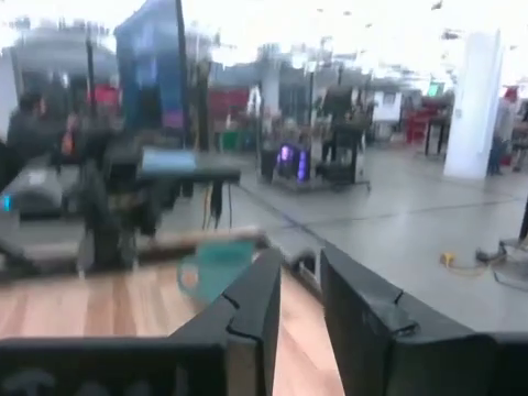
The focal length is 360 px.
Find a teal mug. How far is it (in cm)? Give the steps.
Pixel: (211, 268)
Endpoints: (185, 293), (237, 241)
Size in pixels = √((237 − 185)² + (293 − 241)²) = 74 px
Real size ≈ 13.7 cm
Distance = focal length × real size ÷ size in pixels = 360 × 13.7 ÷ 74 = 66.6 cm
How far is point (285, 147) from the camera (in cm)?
518.9
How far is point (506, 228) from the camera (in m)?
3.78
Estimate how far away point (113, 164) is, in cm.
58.0
